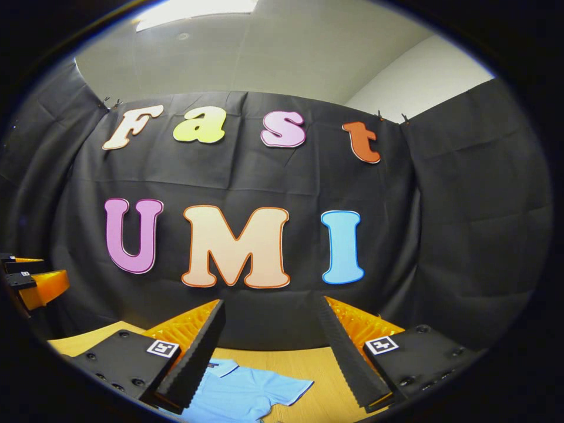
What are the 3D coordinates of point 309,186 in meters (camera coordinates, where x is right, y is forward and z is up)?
(0.108, 0.714, 0.109)

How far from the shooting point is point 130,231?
0.504 meters

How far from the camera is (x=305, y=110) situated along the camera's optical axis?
2.796 ft

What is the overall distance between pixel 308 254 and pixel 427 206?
0.696m

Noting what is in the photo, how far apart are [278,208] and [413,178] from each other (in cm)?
79.9

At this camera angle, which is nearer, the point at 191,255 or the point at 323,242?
the point at 191,255

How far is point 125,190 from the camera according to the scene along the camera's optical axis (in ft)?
1.722

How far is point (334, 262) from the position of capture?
24.67 inches

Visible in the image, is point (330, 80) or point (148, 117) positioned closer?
point (148, 117)

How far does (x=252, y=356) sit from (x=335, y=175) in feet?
2.896

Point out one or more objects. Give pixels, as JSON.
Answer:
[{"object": "shirt", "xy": [244, 393]}, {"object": "table", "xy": [308, 358]}]

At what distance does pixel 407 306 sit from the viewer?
645mm

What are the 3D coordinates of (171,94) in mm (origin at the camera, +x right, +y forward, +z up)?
(-583, 683, 724)

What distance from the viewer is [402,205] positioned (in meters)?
0.765

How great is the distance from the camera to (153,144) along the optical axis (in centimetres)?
60.4

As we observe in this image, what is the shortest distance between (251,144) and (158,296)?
2.564ft

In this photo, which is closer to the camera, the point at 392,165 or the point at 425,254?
the point at 425,254

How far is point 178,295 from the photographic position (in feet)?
1.703
